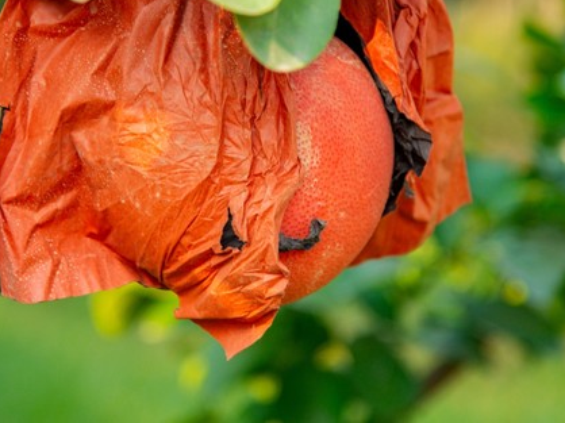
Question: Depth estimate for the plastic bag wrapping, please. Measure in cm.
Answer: 98

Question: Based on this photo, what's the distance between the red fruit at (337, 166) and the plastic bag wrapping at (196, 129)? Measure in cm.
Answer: 9

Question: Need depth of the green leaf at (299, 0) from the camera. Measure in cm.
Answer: 90

